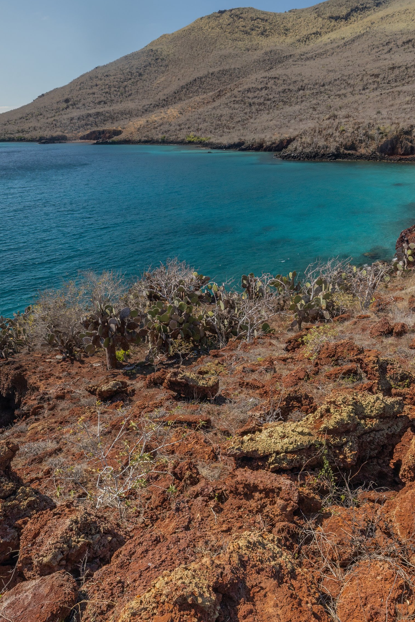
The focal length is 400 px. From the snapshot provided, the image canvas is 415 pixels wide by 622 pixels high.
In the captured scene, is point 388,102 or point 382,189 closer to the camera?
point 382,189

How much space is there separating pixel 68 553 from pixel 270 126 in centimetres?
6584

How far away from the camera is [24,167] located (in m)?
56.7

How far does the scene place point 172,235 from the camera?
23927 millimetres

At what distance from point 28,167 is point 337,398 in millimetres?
61572

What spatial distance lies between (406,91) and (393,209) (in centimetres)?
3875

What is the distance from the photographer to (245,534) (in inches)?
107

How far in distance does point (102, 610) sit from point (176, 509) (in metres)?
1.06

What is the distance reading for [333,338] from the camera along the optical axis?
7.91 m

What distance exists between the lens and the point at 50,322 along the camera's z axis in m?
10.5

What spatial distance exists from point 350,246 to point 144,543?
1994cm

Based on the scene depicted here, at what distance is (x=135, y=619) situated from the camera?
2083 mm

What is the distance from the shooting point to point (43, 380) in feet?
27.3

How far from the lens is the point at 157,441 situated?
4908 mm

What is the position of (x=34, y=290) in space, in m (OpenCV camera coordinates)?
(-6.92, -0.81, 17.17)

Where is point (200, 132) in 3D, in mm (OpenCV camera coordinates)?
(-843, -30469, 70623)

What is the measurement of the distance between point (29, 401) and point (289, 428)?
5.00m

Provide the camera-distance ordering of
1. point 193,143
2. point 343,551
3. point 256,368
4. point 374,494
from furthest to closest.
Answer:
point 193,143, point 256,368, point 374,494, point 343,551

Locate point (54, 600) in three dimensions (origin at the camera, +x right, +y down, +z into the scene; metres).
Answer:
(-0.97, 1.86, 2.64)

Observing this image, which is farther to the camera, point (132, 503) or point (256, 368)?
point (256, 368)

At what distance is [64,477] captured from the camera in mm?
4338

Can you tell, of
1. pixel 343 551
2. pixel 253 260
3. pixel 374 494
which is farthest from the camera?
pixel 253 260
